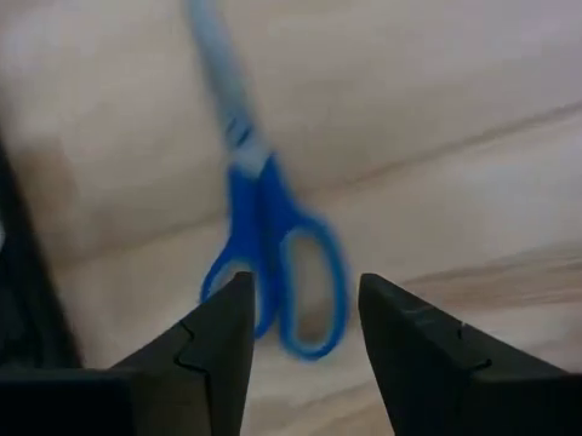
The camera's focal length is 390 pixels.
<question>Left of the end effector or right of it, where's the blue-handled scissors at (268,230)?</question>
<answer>left</answer>
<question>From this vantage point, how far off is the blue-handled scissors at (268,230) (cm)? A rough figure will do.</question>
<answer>19</answer>
